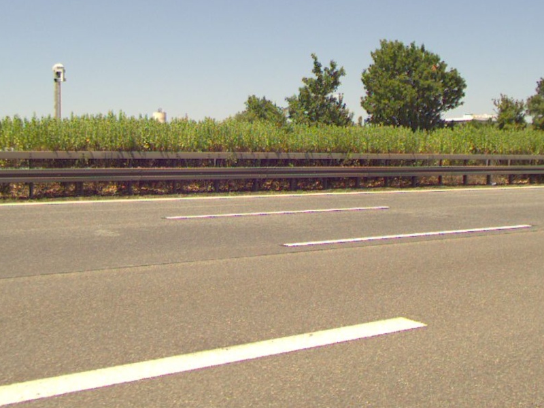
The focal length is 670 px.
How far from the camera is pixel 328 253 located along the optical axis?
30.1ft

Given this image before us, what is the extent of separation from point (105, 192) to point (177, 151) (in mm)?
2568

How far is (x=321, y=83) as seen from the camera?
51.4 metres

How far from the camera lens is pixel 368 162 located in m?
22.0

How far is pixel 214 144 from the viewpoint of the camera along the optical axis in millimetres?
19263

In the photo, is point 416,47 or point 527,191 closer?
point 527,191

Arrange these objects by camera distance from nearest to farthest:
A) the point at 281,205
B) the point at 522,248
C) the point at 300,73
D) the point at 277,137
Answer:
the point at 522,248
the point at 281,205
the point at 277,137
the point at 300,73

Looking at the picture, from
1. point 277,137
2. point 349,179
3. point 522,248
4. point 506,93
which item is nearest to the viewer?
point 522,248

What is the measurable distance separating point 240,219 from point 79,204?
3.82 meters

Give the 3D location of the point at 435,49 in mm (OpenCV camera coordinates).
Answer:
(13532, -12427, 56115)

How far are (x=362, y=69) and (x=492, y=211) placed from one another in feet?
140

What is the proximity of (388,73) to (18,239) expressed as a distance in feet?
160

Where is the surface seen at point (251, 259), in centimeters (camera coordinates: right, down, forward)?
(-27, 65, 836)

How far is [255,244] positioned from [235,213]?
3.57 meters

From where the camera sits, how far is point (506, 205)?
1603cm

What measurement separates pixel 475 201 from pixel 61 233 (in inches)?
423

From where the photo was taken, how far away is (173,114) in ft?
65.6

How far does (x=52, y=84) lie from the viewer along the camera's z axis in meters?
36.3

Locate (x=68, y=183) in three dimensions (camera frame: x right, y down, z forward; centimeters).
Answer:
(-531, -51, 1710)

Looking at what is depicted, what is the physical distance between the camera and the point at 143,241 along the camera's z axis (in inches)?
370

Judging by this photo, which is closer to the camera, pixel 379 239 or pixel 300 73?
pixel 379 239

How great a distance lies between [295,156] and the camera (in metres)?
21.4

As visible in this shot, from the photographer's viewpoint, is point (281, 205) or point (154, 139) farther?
point (154, 139)
